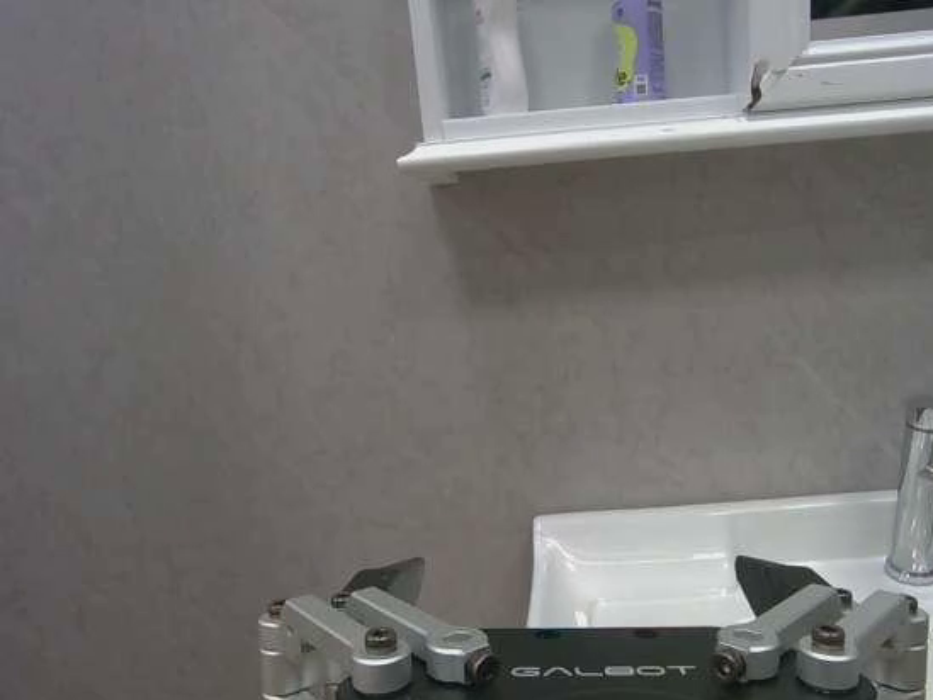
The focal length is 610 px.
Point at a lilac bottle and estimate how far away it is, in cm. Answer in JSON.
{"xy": [643, 75], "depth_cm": 53.0}
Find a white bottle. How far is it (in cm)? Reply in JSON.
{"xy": [503, 89], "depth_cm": 53.3}
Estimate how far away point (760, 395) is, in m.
0.654
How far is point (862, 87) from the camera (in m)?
0.486
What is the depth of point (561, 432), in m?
0.671
